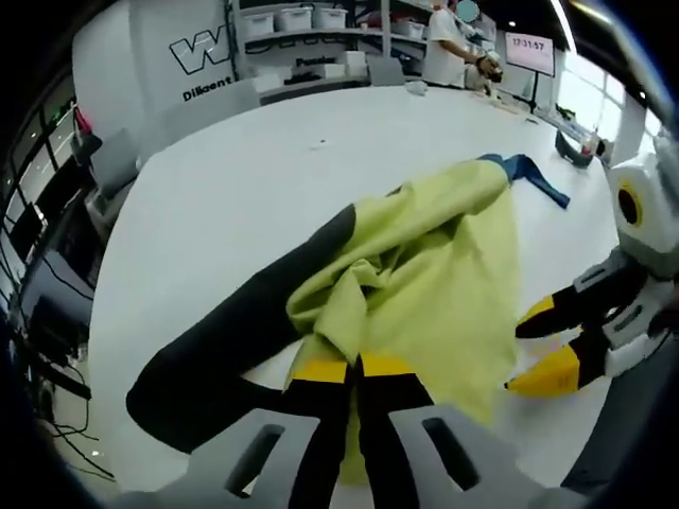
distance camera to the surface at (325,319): 12 centimeters.
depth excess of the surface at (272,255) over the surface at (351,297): 7 centimeters.
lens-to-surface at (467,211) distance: 20 centimeters.
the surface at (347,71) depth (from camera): 177 centimeters.
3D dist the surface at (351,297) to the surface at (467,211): 15 centimeters.
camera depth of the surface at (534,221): 23 centimeters.
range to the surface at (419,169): 30 centimeters.
